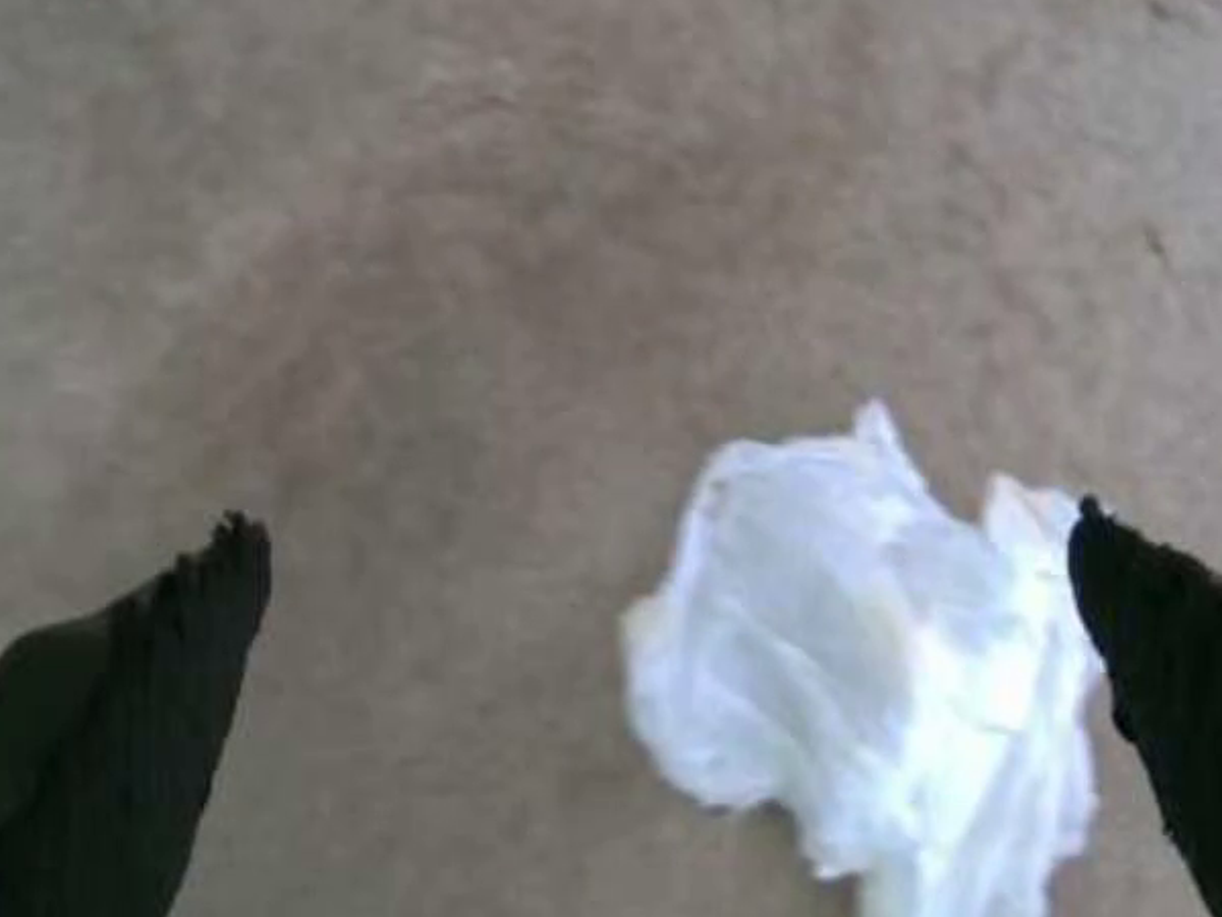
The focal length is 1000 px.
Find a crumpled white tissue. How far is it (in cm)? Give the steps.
Position in the image: (868, 689)
Opposite edges: (676, 788), (1090, 706)
Apparent size = √((1090 - 676)² + (788 - 706)²) = 422 px
True size ≈ 8.3 cm
Distance = focal length × true size / apparent size = 1000 × 8.3 / 422 = 19.7 cm
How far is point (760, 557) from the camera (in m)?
0.210
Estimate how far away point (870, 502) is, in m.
0.210
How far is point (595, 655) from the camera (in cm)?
21.8
